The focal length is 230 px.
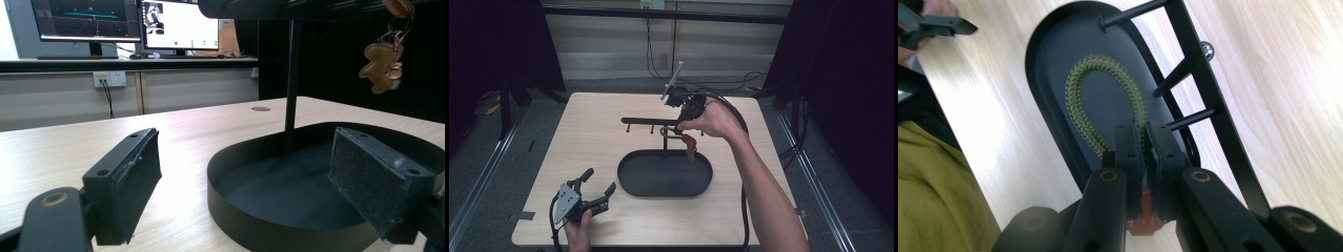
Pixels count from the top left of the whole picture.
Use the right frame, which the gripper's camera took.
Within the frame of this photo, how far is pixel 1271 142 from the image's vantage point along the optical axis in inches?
12.09

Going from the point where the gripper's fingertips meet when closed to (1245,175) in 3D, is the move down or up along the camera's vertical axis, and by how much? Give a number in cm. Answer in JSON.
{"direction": "down", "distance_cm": 2.0}

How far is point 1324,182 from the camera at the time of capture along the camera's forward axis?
30.8 cm

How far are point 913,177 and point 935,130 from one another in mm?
81

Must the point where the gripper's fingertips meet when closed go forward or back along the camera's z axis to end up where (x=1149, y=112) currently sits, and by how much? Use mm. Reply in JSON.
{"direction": "forward", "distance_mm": 194}

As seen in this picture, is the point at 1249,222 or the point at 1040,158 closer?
the point at 1249,222

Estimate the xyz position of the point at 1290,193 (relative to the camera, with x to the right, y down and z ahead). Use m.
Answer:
(0.234, 0.093, 0.310)

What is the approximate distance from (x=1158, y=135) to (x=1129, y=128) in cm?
1.3

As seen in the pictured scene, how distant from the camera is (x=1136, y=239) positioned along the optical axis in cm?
31.4

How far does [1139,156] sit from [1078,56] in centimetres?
25.8

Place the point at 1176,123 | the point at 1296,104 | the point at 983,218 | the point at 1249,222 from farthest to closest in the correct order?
the point at 983,218
the point at 1296,104
the point at 1176,123
the point at 1249,222

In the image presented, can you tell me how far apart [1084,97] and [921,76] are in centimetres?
43.1

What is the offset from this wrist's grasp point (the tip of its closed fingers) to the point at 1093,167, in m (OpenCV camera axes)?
(-0.045, 0.050, 0.199)

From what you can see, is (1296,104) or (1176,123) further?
(1296,104)

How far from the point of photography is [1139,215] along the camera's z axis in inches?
3.20

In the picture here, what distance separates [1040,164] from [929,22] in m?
0.19

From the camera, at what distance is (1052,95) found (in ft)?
1.01

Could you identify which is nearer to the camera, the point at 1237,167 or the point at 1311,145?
the point at 1237,167

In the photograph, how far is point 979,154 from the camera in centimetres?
31.1

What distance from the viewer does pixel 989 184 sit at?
1.023 feet

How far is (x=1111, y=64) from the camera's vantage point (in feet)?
0.32

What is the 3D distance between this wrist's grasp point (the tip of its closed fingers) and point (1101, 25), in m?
0.06

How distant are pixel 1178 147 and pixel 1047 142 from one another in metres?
0.26

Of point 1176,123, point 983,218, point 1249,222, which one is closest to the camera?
point 1249,222

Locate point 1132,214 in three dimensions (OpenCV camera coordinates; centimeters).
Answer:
(0.4, 3.1, 8.0)

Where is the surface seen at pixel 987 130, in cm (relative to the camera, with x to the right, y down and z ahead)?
(-18.1, 0.7, 31.1)

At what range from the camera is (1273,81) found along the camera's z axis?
12.00 inches
